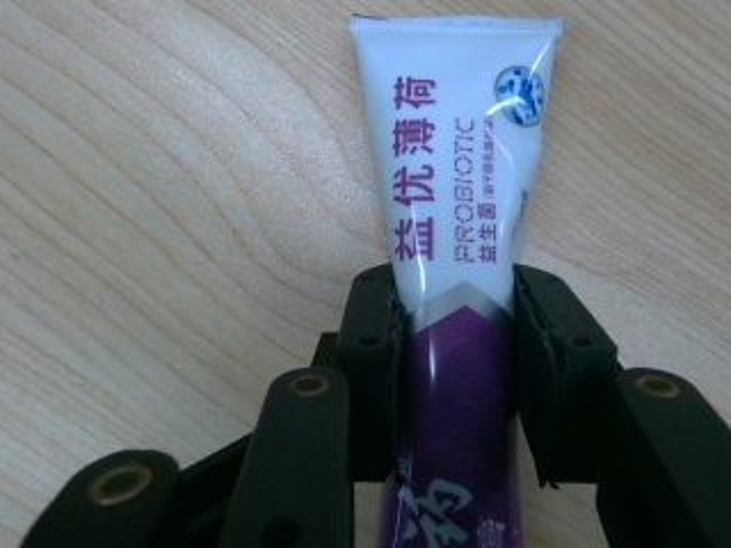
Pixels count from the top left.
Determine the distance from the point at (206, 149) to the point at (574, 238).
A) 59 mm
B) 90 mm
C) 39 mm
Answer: B)
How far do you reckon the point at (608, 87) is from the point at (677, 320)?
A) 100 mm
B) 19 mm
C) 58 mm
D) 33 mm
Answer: C)
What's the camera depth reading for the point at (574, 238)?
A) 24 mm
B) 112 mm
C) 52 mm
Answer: B)
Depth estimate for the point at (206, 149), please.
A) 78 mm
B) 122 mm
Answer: B)
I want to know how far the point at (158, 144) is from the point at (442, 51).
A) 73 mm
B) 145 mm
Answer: A)
